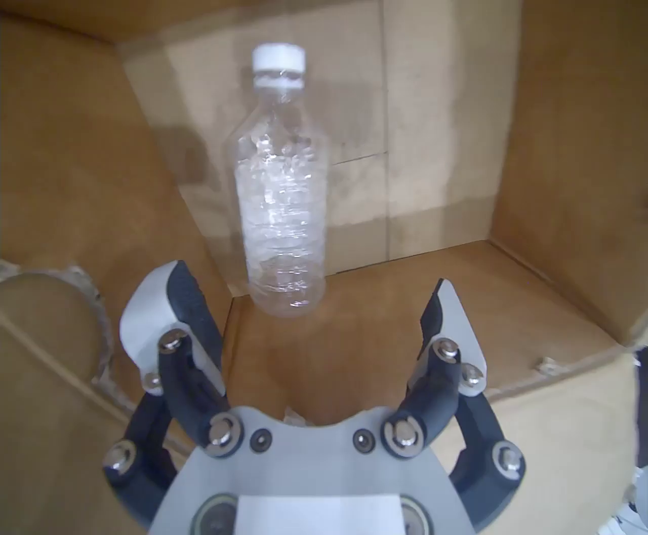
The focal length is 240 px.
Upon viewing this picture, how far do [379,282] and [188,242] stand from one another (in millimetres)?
179

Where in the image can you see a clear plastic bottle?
(280,201)

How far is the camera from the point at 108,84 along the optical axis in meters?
0.137

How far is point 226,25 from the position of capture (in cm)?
14.9

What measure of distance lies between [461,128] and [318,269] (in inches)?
6.80

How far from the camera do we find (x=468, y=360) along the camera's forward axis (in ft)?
0.274

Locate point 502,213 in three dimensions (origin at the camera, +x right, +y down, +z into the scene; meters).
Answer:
(0.189, -0.058, 0.236)

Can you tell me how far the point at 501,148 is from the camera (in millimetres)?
212

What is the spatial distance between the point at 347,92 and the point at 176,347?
0.662 ft

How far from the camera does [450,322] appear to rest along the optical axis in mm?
96

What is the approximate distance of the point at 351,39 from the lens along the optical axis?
0.530 ft

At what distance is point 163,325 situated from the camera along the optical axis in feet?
0.278

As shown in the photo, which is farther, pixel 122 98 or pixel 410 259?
pixel 410 259

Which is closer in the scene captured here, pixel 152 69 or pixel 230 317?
pixel 152 69

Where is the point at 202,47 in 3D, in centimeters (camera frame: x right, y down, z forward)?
(-7.6, -15.1, 15.4)

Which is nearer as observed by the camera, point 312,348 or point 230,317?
point 312,348

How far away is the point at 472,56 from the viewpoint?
17.2 centimetres

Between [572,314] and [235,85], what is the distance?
0.986 ft
